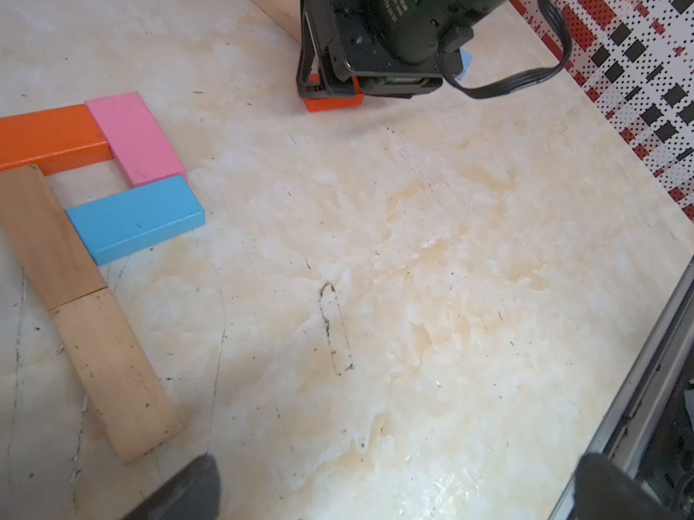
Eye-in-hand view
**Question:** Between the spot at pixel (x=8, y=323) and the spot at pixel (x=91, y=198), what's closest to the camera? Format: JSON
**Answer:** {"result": "spot at pixel (x=8, y=323)"}

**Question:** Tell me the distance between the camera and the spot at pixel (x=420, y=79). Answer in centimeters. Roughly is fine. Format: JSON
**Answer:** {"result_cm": 24}

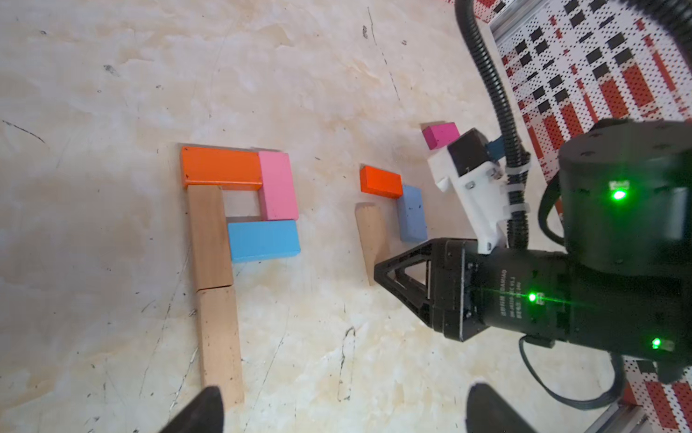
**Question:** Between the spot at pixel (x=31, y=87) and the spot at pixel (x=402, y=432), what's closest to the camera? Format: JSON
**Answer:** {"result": "spot at pixel (x=31, y=87)"}

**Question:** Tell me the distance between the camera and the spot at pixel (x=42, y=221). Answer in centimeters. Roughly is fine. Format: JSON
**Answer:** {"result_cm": 20}

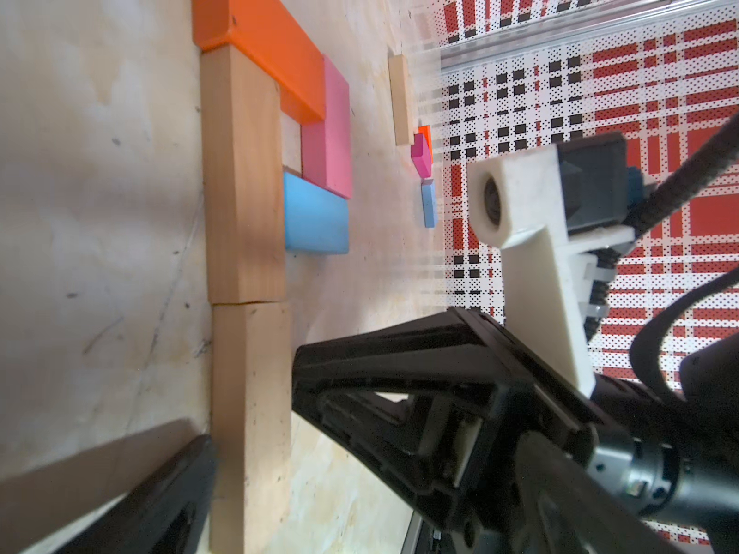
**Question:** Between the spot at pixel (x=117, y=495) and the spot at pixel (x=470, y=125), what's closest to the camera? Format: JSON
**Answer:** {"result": "spot at pixel (x=117, y=495)"}

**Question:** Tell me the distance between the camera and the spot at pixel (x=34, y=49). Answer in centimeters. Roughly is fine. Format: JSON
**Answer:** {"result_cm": 6}

